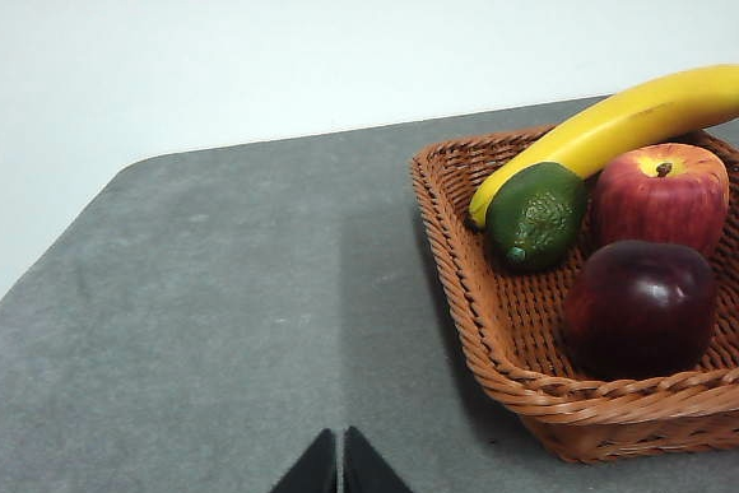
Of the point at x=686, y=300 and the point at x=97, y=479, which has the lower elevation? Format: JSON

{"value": "point at x=97, y=479"}

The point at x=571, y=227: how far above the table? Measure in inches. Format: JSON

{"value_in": 1.7}

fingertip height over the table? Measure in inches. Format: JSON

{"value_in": 4.6}

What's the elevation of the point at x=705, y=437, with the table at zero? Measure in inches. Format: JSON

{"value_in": 0.7}

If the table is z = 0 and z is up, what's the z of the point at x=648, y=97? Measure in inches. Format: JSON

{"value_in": 3.6}

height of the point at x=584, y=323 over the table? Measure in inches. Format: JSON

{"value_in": 1.6}

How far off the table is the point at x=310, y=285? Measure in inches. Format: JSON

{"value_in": 0.0}

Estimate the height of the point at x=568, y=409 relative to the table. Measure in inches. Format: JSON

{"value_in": 2.3}

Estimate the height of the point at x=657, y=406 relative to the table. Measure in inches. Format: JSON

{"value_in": 2.3}

